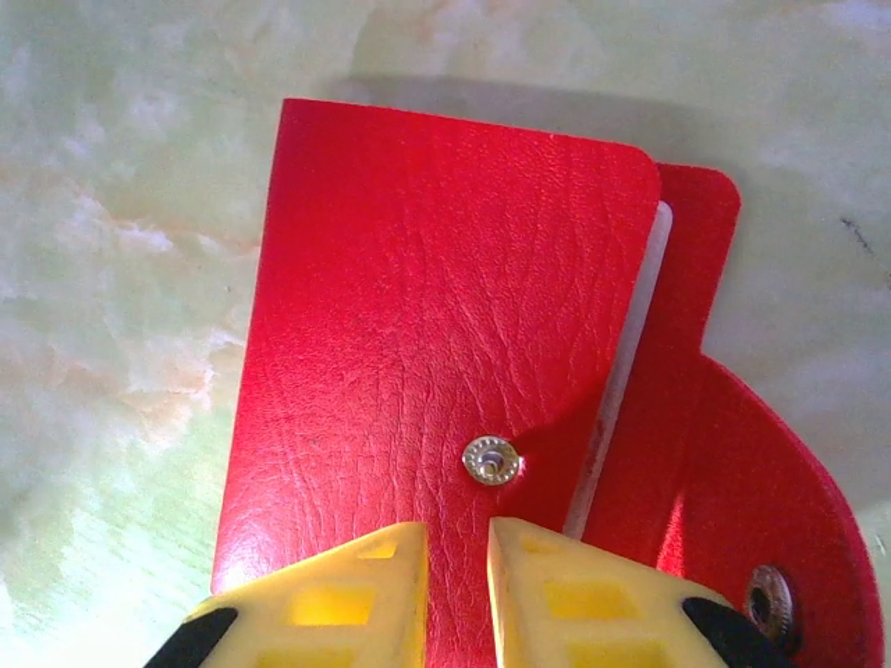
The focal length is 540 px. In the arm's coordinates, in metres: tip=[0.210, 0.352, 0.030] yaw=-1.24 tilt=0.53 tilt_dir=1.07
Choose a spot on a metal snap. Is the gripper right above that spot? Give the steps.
Metal snap: pixel (490, 458)
Where the gripper would land: (463, 542)
Error right in the picture: about 0.006 m
Error up in the picture: about 0.016 m
Picture right, in the arm's axes = (cos(yaw), sin(yaw)) = (cos(-1.24), sin(-1.24)) = (0.325, -0.946)
Picture up, in the arm's axes = (-sin(yaw), cos(yaw)) = (0.946, 0.325)
Move = error right * picture right + error up * picture up = 0.006 * (0.325, -0.946) + 0.016 * (0.946, 0.325) = (0.017, 0.000) m
Target = tip + move = (0.210, 0.352) + (0.017, 0.000) = (0.227, 0.352) m
Distance to move = sqrt(0.017^2 + 0.000^2) = 0.017 m
Lined up (within 0.02 m)? 0.017 < 0.02, so yes
